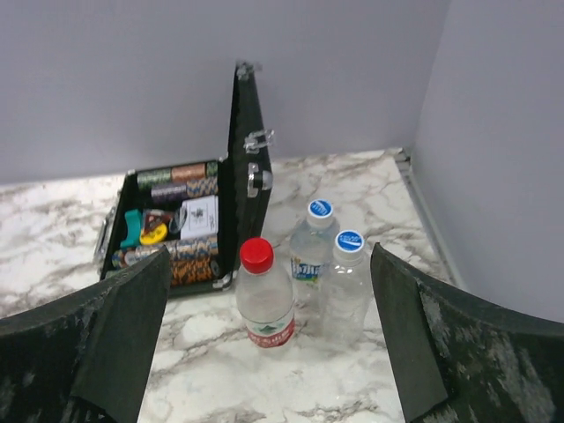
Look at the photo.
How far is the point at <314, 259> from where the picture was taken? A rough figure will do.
about 42 centimeters
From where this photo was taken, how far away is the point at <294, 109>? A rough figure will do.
about 69 centimeters
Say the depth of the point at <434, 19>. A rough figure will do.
about 57 centimeters
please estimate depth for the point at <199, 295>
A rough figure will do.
about 56 centimeters
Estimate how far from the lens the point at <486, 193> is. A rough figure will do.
about 51 centimeters
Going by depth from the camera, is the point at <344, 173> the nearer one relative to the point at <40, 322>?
no
